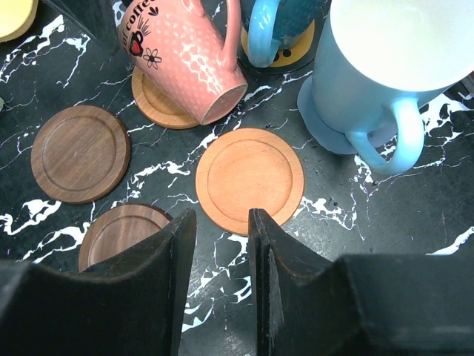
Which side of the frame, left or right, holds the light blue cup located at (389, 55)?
right
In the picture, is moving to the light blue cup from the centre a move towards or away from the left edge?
away from
